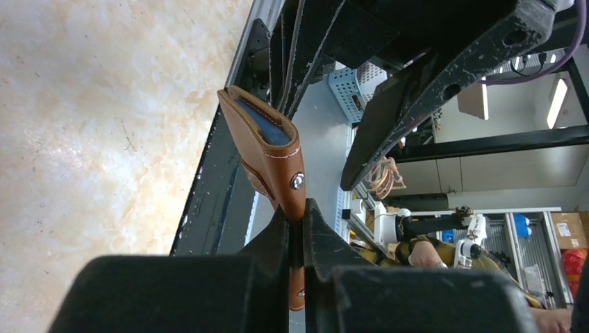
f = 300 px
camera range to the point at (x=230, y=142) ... 0.444 m.
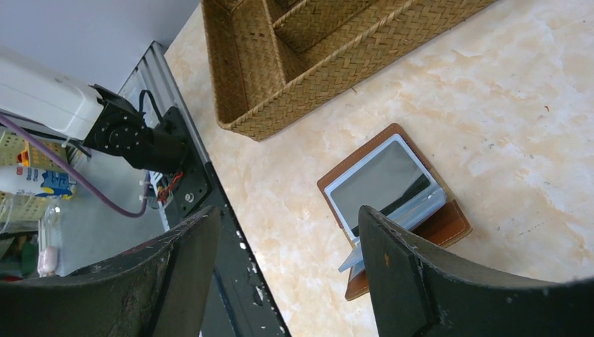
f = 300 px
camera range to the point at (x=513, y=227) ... 0.228 m.
